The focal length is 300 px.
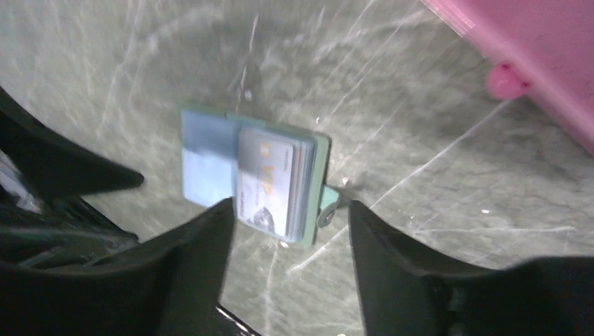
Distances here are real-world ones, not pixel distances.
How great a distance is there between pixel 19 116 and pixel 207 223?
7.90 inches

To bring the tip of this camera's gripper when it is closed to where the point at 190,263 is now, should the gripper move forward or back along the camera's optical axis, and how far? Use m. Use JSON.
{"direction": "back", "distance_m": 0.060}

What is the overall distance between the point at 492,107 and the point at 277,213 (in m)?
0.181

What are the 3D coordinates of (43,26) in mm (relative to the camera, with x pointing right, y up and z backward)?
(-326, 177, -378)

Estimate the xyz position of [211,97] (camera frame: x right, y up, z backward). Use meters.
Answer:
(-0.086, 0.065, -0.285)

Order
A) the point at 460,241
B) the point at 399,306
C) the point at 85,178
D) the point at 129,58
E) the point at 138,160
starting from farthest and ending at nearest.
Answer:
the point at 138,160 → the point at 129,58 → the point at 85,178 → the point at 460,241 → the point at 399,306

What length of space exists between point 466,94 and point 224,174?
0.211 meters

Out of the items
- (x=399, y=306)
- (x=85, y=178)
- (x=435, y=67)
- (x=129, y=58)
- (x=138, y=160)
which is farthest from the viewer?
(x=138, y=160)

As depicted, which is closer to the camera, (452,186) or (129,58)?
(452,186)

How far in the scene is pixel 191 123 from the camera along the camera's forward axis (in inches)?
11.43

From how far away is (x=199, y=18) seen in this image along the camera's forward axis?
0.877ft

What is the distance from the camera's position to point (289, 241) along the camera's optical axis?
27.3 cm

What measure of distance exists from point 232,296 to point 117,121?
25.0 centimetres

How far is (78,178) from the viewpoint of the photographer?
0.238m

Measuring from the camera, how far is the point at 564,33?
160 millimetres

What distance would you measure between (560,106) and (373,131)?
10.8cm

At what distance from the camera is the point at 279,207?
0.872 ft

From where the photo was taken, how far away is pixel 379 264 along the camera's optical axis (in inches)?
3.38

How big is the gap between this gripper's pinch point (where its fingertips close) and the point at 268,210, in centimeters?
12.8

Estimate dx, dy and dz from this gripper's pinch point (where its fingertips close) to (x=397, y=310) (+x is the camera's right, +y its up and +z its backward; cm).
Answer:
(2.8, -1.5, 7.9)

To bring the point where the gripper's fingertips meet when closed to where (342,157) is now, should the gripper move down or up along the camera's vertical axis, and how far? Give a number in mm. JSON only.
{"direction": "up", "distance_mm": 26}

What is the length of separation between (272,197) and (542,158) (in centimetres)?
19.3

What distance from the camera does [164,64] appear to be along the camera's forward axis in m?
0.301

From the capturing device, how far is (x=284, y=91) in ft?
0.816

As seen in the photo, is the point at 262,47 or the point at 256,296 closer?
the point at 262,47

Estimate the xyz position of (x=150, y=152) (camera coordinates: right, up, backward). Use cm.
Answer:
(-17.5, 1.6, -34.9)

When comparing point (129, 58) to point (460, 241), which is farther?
point (129, 58)
